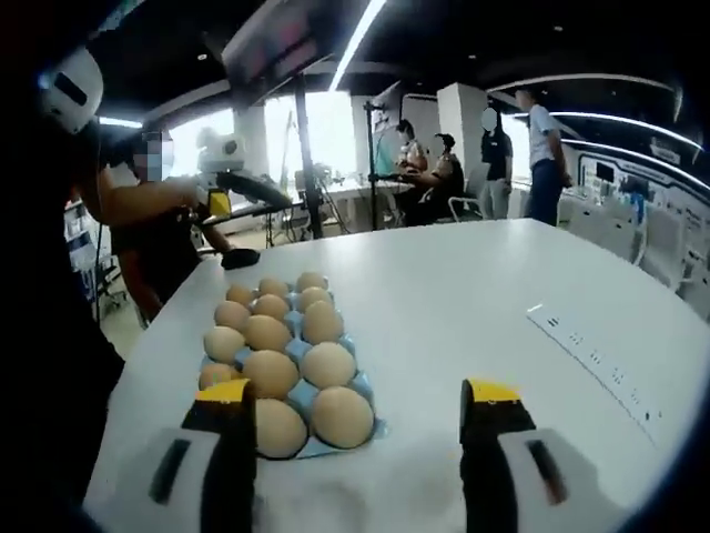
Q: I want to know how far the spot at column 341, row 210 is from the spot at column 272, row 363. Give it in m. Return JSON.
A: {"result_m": 2.82}
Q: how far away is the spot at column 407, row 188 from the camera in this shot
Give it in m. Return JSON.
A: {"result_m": 1.99}
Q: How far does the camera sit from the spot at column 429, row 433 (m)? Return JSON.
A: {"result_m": 0.11}
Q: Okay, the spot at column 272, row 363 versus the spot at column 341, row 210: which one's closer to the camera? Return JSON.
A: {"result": "spot at column 272, row 363"}
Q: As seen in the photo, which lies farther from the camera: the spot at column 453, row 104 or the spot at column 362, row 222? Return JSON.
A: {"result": "spot at column 453, row 104"}
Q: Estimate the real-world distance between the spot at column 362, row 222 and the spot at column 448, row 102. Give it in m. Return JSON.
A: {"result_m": 3.11}
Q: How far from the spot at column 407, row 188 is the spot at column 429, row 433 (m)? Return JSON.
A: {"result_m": 2.11}
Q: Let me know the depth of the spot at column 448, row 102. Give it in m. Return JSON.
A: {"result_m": 3.24}
